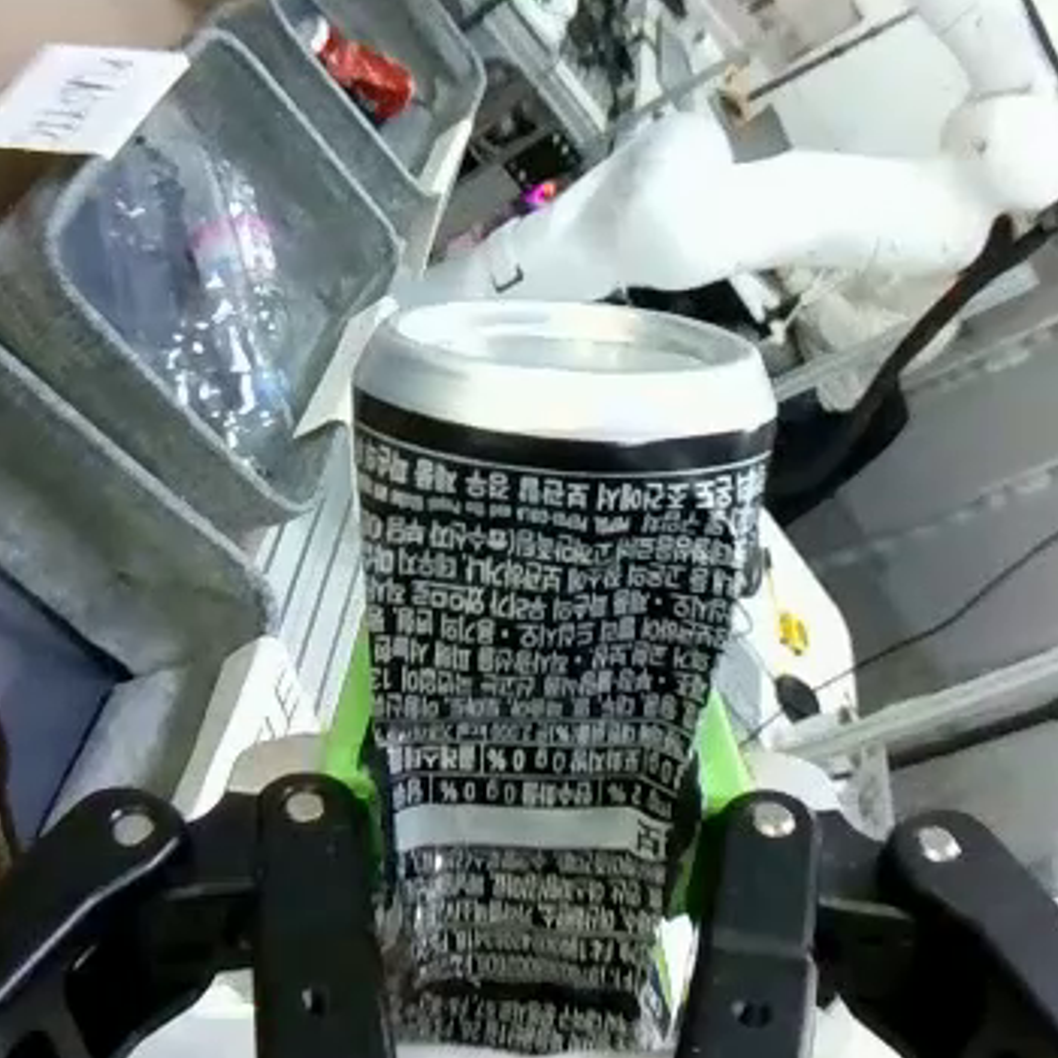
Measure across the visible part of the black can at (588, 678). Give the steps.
Physical size: about 3.7 cm
Edges: (373, 678), (714, 678)
Size in pixels = 714 - 373 = 341 px
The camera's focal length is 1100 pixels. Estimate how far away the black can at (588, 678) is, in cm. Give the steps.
Depth = focal length * physical size / size in pixels = 1100 * 3.7 / 341 = 11.9 cm
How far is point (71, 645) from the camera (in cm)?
59.1
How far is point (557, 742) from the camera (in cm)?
11.6
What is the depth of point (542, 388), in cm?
10.4
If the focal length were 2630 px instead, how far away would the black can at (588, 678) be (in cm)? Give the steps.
Depth = focal length * physical size / size in pixels = 2630 * 3.7 / 341 = 28.5 cm
